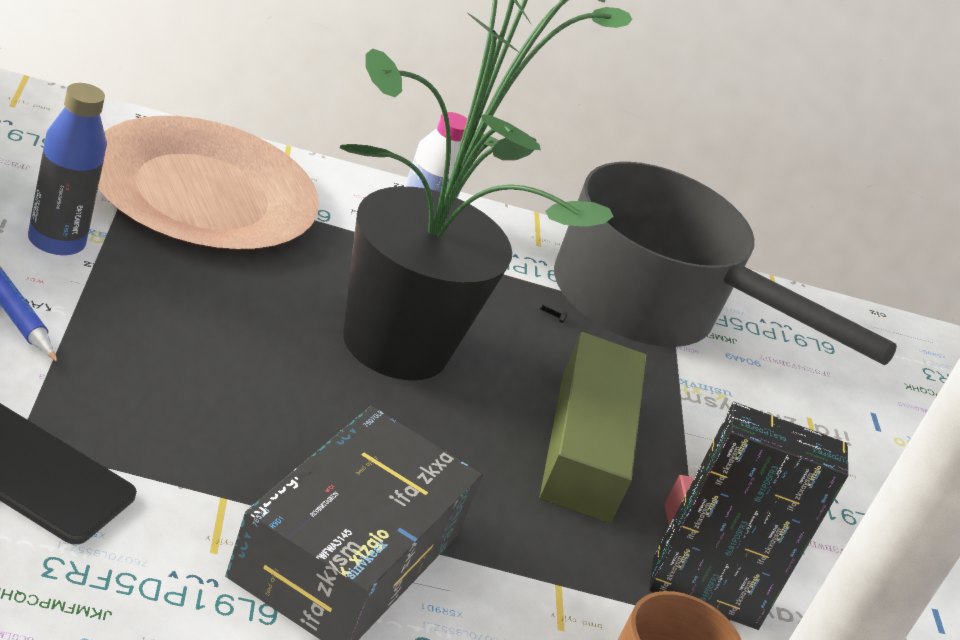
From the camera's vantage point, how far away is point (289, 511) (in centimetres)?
111.7

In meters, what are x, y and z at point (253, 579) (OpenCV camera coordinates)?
(-0.154, 0.177, 1.127)

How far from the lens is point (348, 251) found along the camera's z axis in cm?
150.8

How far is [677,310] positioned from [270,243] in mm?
375

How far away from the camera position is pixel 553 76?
1.853 meters

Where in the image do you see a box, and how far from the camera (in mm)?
(352, 527), 1123 mm

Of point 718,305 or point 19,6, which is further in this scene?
point 19,6

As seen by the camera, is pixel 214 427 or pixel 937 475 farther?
pixel 214 427

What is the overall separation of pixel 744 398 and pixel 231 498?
0.529 m

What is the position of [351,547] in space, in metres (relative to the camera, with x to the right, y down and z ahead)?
(-0.086, 0.152, 1.107)

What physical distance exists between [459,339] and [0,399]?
0.374 metres

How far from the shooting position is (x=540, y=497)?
1.309 metres

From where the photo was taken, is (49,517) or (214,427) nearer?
(49,517)

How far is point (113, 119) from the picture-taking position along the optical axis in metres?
1.565

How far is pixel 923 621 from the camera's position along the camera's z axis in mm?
1338

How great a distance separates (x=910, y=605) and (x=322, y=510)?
0.405 meters

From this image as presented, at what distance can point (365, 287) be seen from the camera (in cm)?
133.5

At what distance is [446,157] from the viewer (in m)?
1.297
